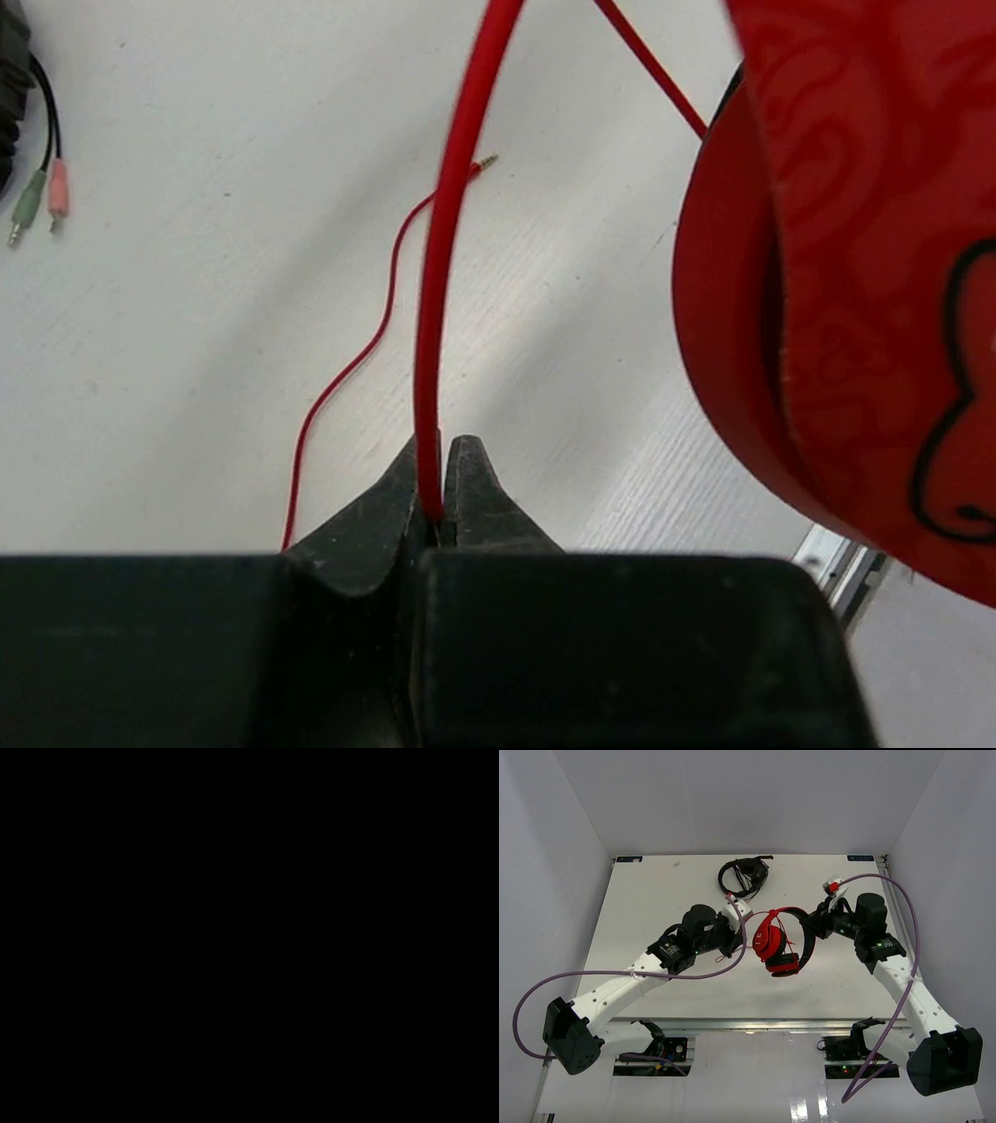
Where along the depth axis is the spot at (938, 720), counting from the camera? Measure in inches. 13.2
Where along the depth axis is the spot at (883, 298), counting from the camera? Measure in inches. 2.6
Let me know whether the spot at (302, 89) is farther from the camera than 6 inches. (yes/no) Yes
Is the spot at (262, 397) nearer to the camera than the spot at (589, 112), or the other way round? spot at (262, 397)
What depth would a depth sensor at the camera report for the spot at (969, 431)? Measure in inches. 2.7
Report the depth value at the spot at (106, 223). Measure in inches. 14.1
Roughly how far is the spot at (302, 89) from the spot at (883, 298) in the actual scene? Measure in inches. 15.4
